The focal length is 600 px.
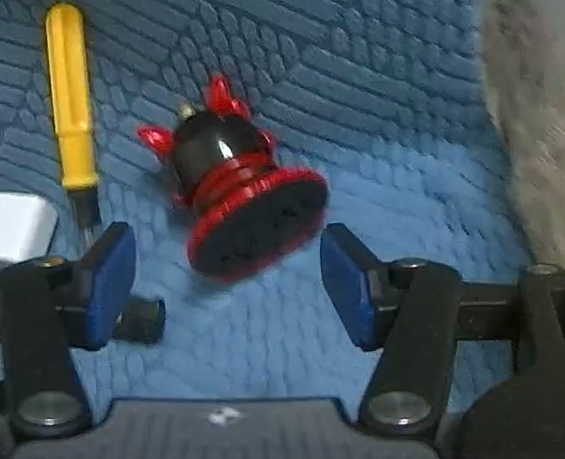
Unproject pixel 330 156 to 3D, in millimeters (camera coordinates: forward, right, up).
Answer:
(314, 25, 39)

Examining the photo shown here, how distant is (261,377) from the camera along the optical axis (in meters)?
0.258

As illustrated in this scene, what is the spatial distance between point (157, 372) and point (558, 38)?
221mm

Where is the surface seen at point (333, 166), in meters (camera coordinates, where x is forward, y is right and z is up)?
(0.312, 0.027, 0.033)

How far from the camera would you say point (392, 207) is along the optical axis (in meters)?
0.290

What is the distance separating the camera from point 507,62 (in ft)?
0.809

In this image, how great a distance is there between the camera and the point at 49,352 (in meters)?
0.071

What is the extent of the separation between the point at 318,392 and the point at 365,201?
0.327 feet

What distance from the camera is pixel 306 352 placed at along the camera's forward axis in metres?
0.260

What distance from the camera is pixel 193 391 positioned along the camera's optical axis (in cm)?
26.0

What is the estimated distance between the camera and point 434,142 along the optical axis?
30.2cm

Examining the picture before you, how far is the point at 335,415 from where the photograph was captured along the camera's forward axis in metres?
0.063

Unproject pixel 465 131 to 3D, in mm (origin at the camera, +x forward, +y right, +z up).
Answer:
(299, 97, 48)

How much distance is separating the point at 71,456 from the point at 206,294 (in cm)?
23.4

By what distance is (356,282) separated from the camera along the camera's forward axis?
0.361 feet

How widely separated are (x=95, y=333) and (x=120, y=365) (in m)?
0.187
